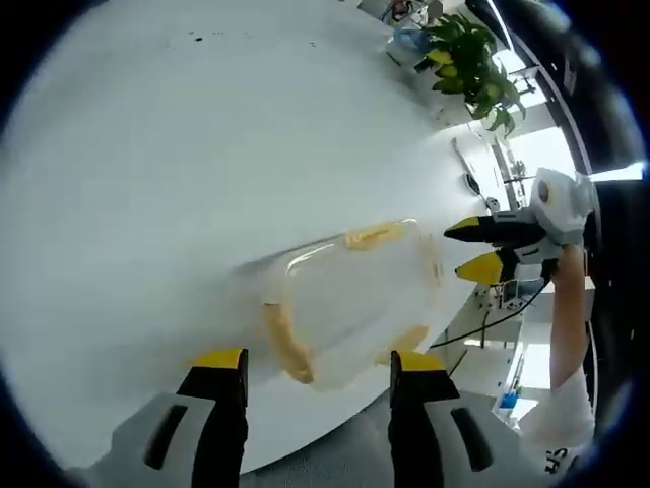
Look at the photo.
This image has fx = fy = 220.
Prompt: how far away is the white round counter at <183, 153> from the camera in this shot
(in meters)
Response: approximately 0.157 meters

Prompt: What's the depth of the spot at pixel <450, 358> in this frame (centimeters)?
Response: approximately 192.2 centimeters

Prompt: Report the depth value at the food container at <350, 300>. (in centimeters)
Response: approximately 24.2 centimeters

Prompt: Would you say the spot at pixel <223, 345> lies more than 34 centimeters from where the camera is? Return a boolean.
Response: false

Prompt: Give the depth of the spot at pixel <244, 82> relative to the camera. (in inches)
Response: approximately 7.6 inches

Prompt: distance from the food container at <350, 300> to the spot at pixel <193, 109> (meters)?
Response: approximately 0.280 meters

